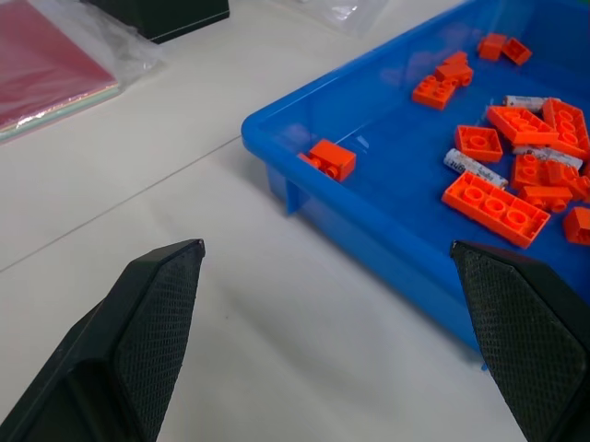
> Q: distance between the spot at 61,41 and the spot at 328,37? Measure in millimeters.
That's roughly 279 mm.
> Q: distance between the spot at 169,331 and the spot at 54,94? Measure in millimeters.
That's roughly 329 mm.
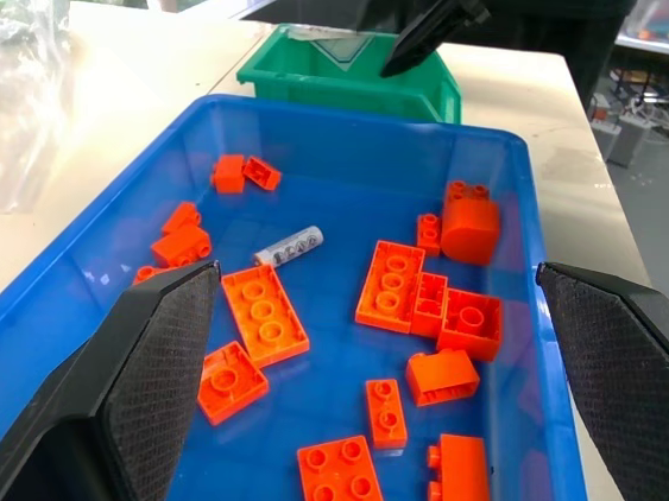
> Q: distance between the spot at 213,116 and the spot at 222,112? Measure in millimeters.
That's roughly 8 mm.
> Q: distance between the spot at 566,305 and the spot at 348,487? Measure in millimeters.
That's roughly 133 mm.
